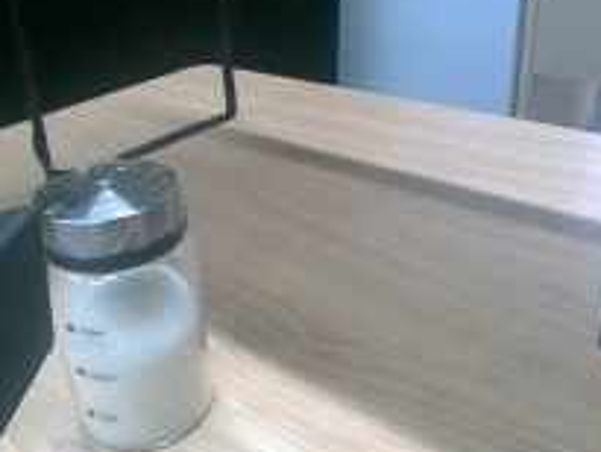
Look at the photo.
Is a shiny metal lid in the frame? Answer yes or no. yes
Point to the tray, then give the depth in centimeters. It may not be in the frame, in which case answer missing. missing
